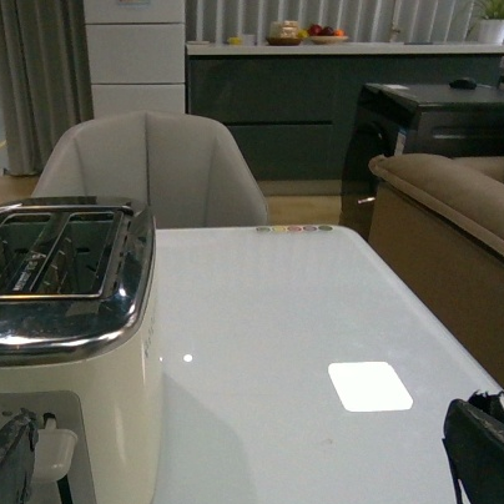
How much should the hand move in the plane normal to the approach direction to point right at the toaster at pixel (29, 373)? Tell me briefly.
You'd move 8.5 cm left and 8.7 cm down.
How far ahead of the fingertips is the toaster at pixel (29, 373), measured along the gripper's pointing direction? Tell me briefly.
Around 12.6 cm forward.
